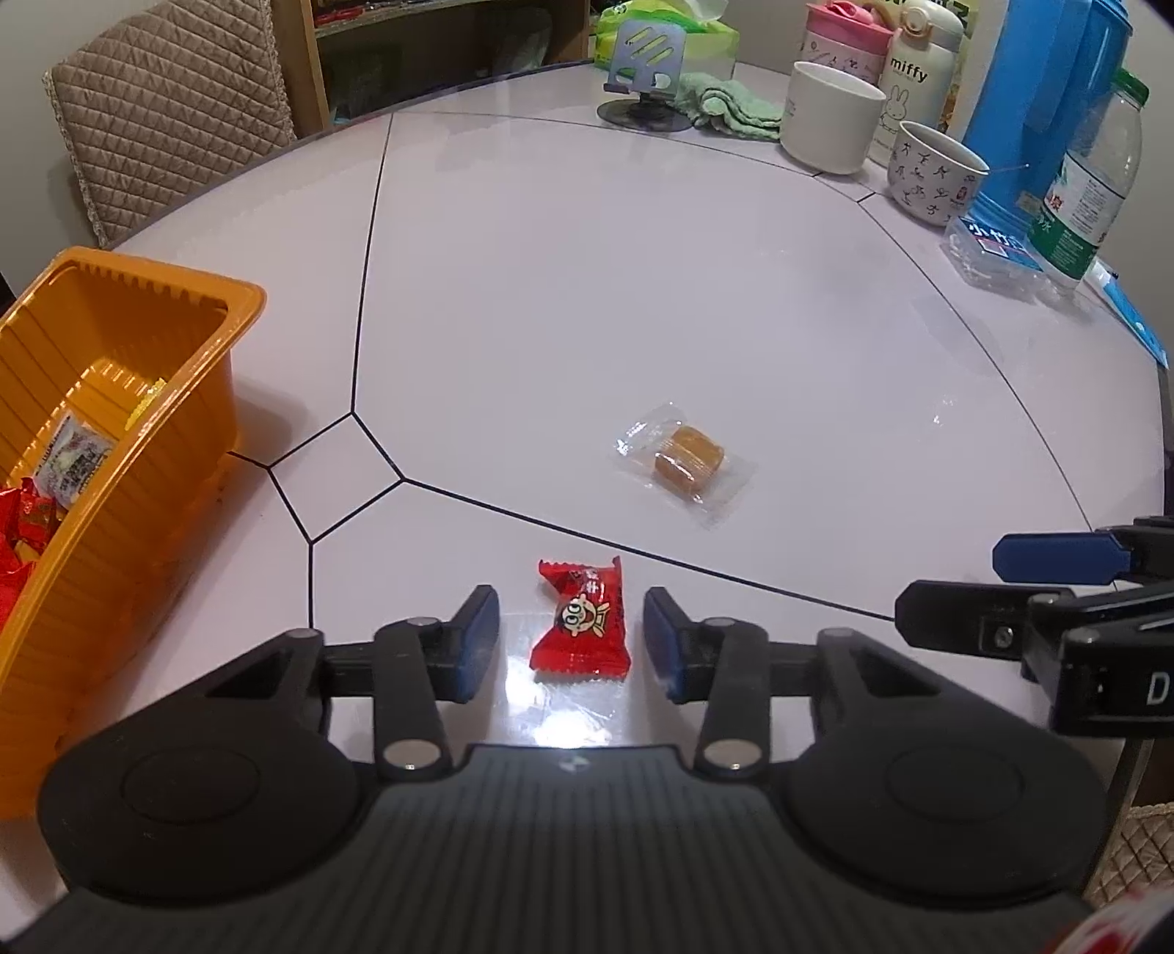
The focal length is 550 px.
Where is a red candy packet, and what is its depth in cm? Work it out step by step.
Location: (585, 622)
Opposite edges: (579, 677), (584, 564)
Size in pixels = sqrt((584 - 579)^2 + (677 - 564)^2) = 113 px
Physical size: about 3.5 cm
Depth = focal length * physical size / size in pixels = 550 * 3.5 / 113 = 17.0 cm
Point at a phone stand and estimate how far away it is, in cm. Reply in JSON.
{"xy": [646, 75], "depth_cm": 37.2}
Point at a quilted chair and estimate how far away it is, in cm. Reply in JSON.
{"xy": [169, 111], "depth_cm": 60.1}
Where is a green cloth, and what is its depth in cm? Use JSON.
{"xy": [735, 103], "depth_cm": 39.6}
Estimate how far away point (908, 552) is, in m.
0.196
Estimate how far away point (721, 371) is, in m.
0.246
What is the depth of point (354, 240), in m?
0.299
